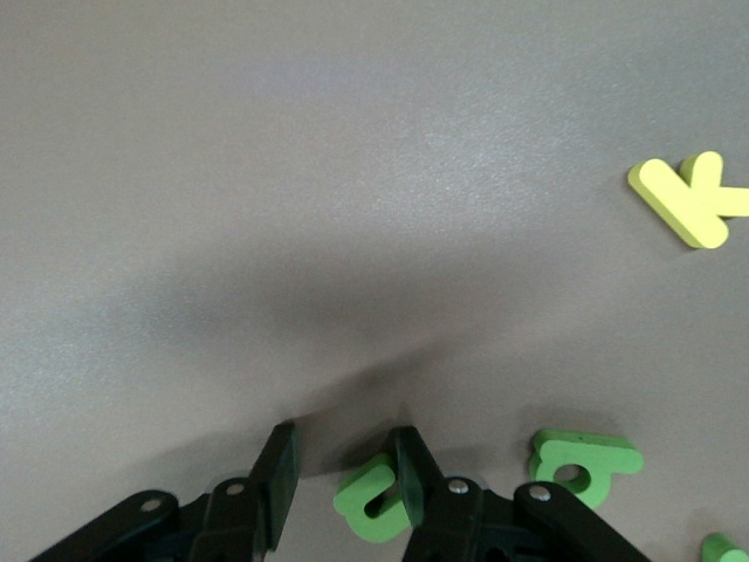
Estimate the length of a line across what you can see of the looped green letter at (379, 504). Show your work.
True span ≈ 2.4 cm
Edge pixels: (355, 473), (400, 531)
Span in the image = √((400 - 355)² + (531 - 473)²) = 73 px
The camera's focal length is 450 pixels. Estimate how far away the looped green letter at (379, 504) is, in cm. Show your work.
Distance from the camera = focal length × true span / span in the image = 450 × 2.4 / 73 = 14.8 cm
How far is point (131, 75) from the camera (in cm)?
14.5
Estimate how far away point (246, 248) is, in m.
0.148
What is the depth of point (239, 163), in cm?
14.6
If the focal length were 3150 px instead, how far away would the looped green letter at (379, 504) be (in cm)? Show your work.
Distance from the camera = focal length × true span / span in the image = 3150 × 2.4 / 73 = 103.6 cm
